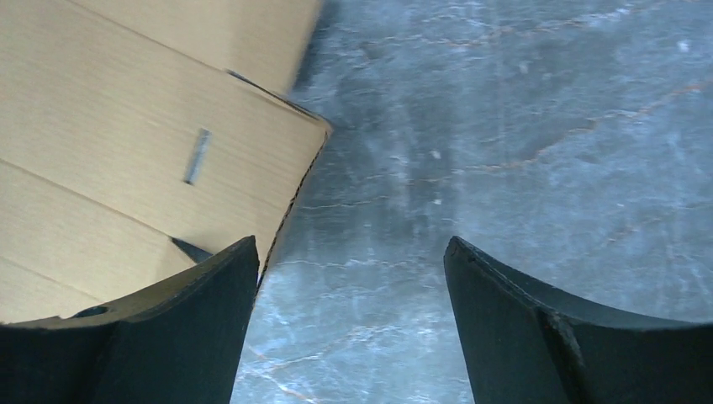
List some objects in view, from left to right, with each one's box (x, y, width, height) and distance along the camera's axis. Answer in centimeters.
- brown cardboard box: [0, 0, 330, 322], 18.7 cm
- brown cardboard box: [71, 0, 250, 93], 17.5 cm

